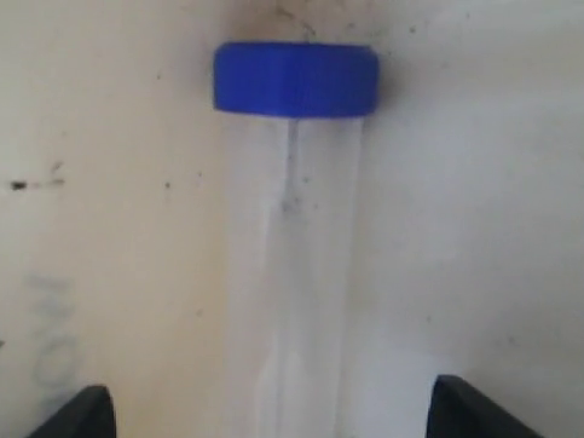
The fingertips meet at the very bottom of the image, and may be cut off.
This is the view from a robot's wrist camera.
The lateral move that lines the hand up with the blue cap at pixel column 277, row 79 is 0.2 centimetres to the right.
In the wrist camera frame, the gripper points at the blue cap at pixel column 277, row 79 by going up.
